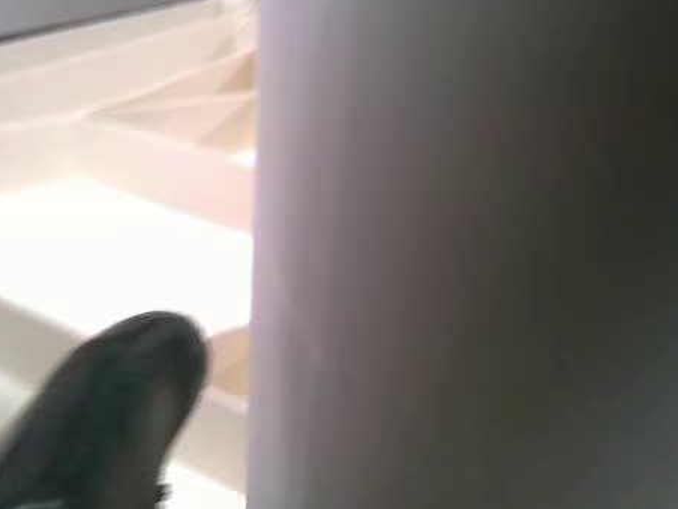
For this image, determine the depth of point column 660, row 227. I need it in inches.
Approx. 1.8 in.
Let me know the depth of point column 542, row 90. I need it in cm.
Approx. 4.4 cm.
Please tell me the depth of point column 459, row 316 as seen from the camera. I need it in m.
Approx. 0.051 m.
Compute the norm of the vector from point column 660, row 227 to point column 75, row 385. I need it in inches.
Approx. 2.4 in.
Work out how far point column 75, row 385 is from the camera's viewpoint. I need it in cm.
Approx. 6.9 cm.
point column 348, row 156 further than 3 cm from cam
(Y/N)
Y.
